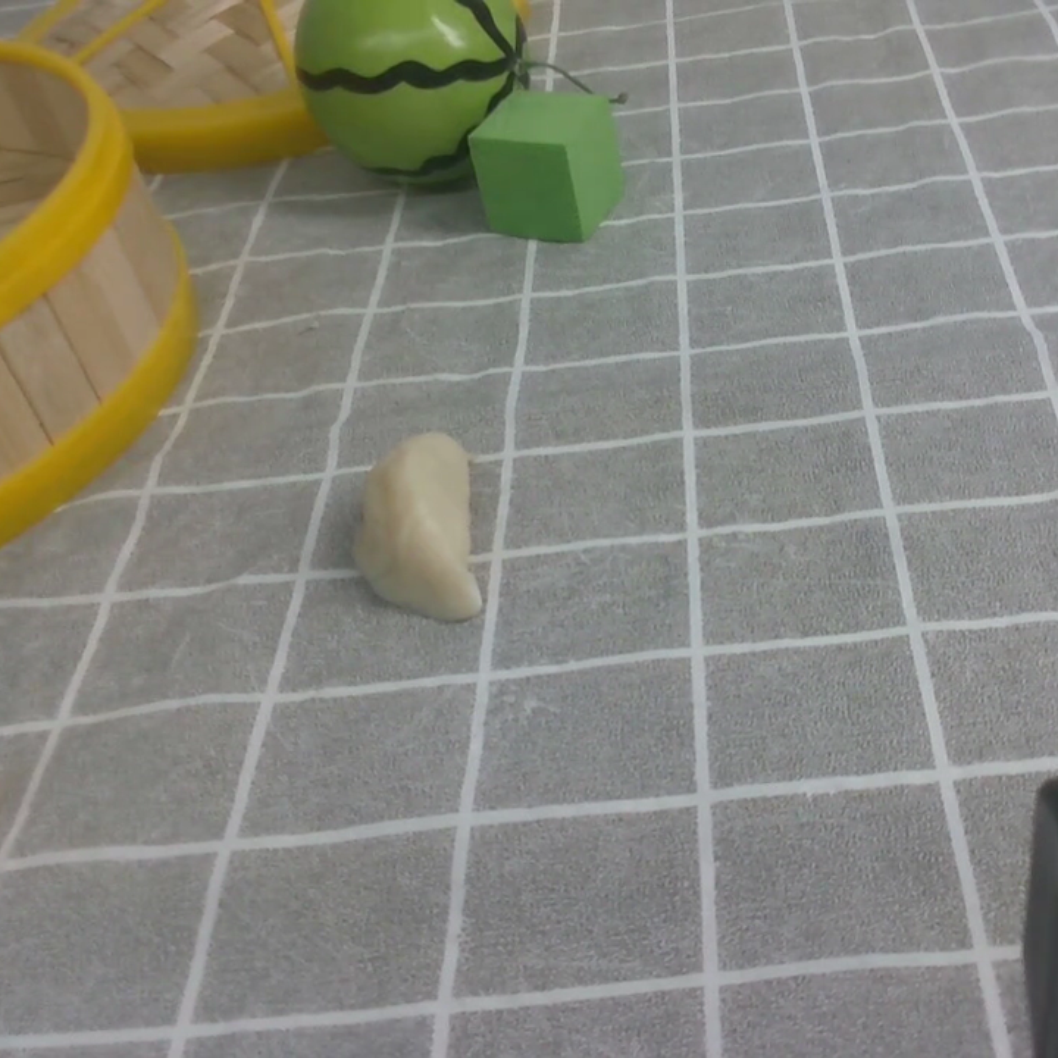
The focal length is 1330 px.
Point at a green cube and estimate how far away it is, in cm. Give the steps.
Location: (548, 163)
Edges: (473, 166), (622, 166)
Apparent size = 622 - 473 = 149 px
True size ≈ 4.8 cm
Depth = focal length * true size / apparent size = 1330 * 4.8 / 149 = 42.8 cm
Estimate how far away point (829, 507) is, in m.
0.319
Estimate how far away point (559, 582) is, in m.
0.315
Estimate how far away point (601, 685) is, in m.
0.290
